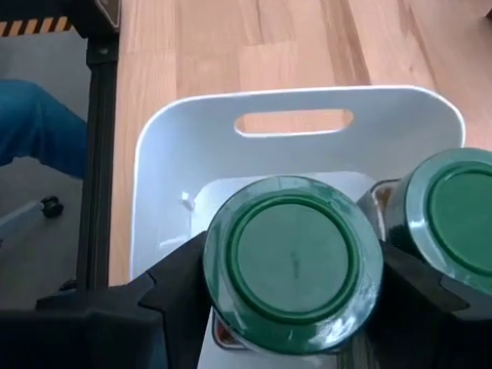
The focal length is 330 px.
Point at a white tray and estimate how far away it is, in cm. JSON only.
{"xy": [201, 160], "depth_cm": 18.5}
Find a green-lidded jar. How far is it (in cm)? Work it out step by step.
Position in the image: (292, 259)
Edges: (203, 265), (381, 265)
Apparent size = 381 - 203 = 178 px
True size ≈ 4.2 cm
Depth = focal length × true size / apparent size = 330 × 4.2 / 178 = 7.8 cm
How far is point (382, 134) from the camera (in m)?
0.170
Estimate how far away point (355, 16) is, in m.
0.259
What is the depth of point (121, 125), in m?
0.233
